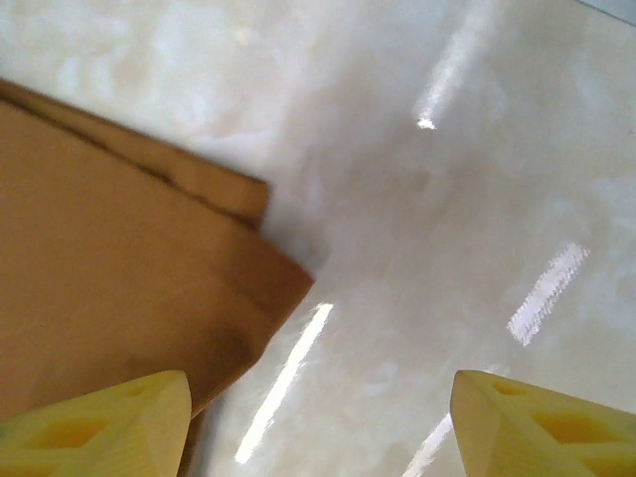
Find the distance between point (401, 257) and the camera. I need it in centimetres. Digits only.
14.0

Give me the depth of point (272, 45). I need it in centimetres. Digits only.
13.4

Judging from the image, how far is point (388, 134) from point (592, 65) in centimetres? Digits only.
6.4

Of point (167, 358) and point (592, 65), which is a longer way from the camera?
point (167, 358)

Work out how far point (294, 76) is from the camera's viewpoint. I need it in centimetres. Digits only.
13.5

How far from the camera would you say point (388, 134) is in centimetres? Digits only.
13.2

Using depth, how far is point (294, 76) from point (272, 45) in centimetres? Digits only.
1.3

